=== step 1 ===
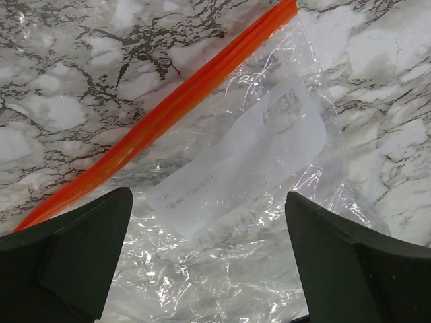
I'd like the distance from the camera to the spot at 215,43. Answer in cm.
roughly 15.4 centimeters
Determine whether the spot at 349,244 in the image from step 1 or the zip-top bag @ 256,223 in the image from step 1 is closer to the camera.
the spot at 349,244 in the image from step 1
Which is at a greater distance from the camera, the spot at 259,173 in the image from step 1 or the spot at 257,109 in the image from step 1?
the spot at 259,173 in the image from step 1
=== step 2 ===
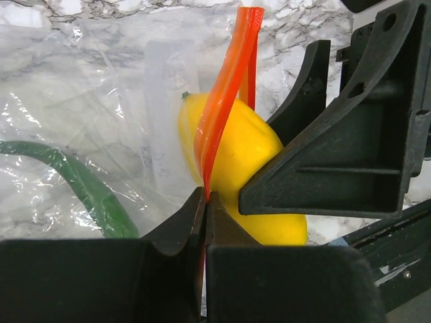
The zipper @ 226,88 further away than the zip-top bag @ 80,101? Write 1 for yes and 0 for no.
0
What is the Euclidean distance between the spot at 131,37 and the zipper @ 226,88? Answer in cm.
roughly 20.7 centimeters
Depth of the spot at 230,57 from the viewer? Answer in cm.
roughly 13.7 centimeters
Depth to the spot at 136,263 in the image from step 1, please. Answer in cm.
roughly 23.9 centimeters
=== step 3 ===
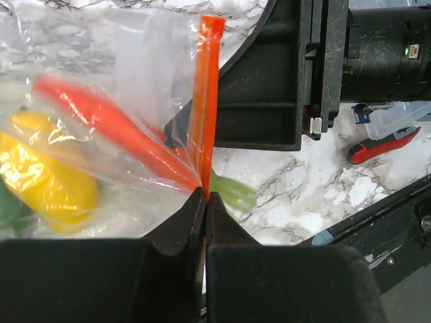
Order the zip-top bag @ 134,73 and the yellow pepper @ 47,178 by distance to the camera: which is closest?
the yellow pepper
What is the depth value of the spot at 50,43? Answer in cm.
roughly 26.3 centimeters
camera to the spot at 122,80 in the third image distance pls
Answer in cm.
roughly 27.8 centimeters
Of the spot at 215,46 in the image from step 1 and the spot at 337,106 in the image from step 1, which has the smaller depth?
the spot at 215,46 in the image from step 1
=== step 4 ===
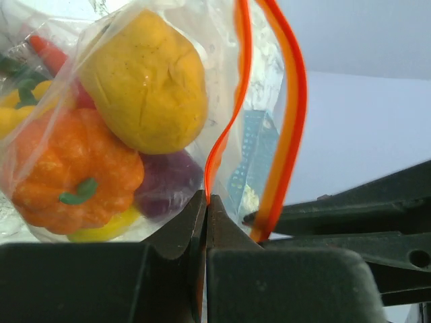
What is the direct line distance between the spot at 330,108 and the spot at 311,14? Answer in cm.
roughly 32.7 centimeters
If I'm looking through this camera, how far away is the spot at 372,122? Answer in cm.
roughly 87.6 centimeters
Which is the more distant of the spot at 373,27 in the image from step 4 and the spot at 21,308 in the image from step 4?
the spot at 373,27 in the image from step 4
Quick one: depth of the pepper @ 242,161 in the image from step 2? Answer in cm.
roughly 13.8 centimeters
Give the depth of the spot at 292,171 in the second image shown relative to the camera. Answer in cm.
roughly 13.4 centimeters
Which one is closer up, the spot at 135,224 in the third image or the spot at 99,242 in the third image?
the spot at 99,242 in the third image
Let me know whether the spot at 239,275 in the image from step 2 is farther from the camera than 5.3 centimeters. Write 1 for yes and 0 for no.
0
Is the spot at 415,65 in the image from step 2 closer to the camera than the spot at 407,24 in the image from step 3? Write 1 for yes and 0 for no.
1
